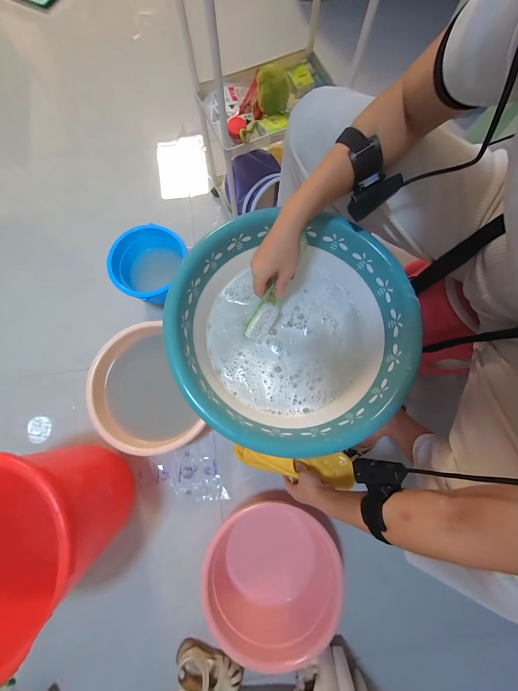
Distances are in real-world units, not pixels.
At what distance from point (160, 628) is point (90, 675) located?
159 millimetres

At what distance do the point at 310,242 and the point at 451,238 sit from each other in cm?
23.8

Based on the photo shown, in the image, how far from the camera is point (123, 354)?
626 millimetres

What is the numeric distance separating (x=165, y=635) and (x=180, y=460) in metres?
0.473

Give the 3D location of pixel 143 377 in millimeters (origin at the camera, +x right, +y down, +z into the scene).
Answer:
(-311, 87, 652)

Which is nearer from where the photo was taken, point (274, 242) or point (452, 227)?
point (274, 242)

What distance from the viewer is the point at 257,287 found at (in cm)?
38.6

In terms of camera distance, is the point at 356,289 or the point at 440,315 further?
the point at 440,315

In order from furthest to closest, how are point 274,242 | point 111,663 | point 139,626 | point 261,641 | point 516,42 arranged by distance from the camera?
1. point 139,626
2. point 111,663
3. point 261,641
4. point 274,242
5. point 516,42

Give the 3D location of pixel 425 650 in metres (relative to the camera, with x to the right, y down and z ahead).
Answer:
(0.380, 0.697, 0.553)

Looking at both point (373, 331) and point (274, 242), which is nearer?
point (274, 242)

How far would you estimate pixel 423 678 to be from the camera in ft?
1.777

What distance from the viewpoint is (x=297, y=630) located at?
1.720 ft

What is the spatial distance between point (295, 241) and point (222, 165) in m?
0.608

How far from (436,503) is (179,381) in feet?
1.145

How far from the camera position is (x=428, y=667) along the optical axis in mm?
546

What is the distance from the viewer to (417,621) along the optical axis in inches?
22.43

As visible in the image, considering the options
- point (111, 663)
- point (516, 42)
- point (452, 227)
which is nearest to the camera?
point (516, 42)

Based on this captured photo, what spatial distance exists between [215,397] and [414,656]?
2.557 feet

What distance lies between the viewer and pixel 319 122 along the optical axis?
365 millimetres

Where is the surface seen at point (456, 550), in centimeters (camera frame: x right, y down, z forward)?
(20.2, 20.9, 24.7)

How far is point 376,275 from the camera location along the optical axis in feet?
1.300

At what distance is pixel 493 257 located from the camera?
346 mm
